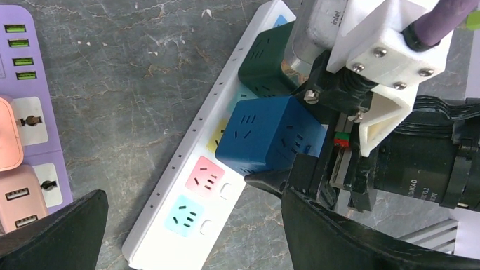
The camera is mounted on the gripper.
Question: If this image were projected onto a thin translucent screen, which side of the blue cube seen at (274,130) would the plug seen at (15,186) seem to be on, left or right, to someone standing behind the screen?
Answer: right

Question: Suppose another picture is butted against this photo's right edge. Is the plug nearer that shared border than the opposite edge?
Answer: no

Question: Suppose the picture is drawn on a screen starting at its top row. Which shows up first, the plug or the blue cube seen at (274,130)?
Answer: the blue cube

